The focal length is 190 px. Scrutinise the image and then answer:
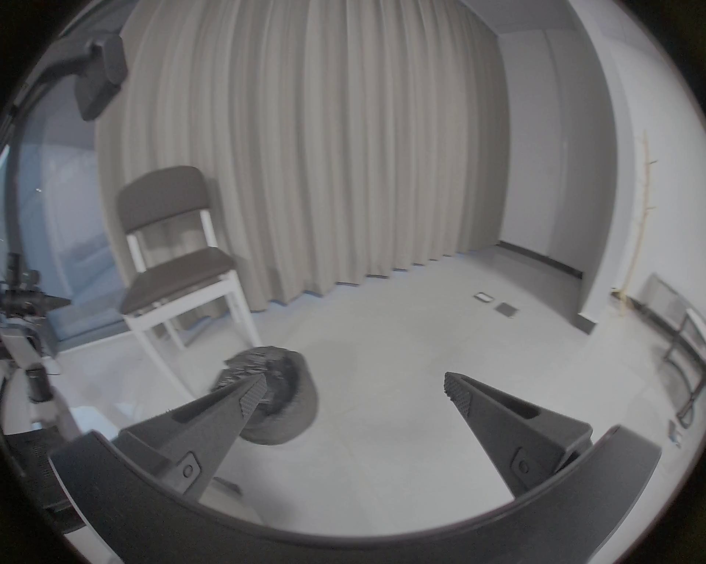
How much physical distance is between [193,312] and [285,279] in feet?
1.906

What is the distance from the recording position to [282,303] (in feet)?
3.634

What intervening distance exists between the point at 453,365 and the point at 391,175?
3.472 ft

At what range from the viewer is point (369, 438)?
457 millimetres

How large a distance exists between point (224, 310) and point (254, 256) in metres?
0.368

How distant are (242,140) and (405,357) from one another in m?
1.199

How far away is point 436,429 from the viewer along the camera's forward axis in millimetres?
458

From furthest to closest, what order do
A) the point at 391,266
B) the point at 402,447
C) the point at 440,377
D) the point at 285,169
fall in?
the point at 391,266
the point at 285,169
the point at 440,377
the point at 402,447

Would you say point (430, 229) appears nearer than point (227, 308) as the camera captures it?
No

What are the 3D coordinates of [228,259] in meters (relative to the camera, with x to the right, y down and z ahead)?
(-0.391, -0.075, 0.534)

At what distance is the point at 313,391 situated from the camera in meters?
0.418

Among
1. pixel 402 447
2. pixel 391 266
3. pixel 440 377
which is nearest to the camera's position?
pixel 402 447

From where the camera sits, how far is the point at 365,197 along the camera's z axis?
3.494 ft

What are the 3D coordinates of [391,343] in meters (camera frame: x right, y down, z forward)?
(0.173, 0.265, 0.802)

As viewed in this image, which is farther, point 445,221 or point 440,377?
point 445,221

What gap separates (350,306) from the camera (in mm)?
1060

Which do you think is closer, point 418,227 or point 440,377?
point 440,377

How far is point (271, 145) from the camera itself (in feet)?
2.280

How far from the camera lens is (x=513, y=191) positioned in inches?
67.18

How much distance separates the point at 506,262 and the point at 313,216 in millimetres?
1893

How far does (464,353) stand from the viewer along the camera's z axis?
2.337ft

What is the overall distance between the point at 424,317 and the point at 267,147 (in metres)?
1.120

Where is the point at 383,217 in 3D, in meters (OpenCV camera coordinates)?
(0.198, -0.421, 1.164)
